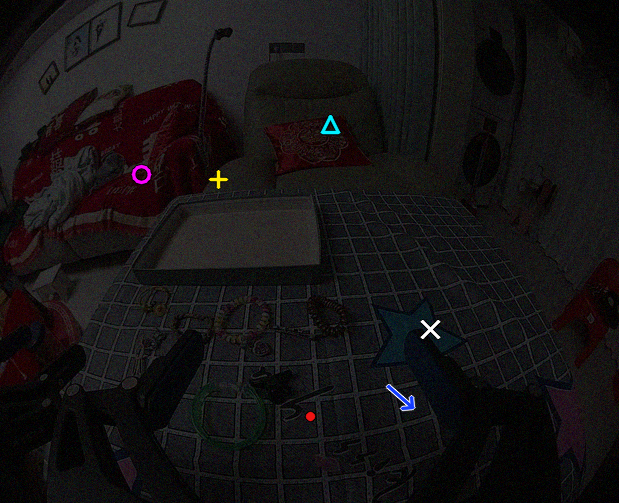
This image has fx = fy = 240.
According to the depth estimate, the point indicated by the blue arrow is 193 millimeters from the camera.
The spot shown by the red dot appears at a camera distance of 194 millimeters.
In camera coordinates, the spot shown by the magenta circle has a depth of 1017 millimeters.
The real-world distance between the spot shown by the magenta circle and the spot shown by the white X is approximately 1415 millimeters.
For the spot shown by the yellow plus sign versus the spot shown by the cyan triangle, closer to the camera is the spot shown by the yellow plus sign.
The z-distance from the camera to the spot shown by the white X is 262 millimeters.
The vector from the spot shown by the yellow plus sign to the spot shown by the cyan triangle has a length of 621 millimeters.
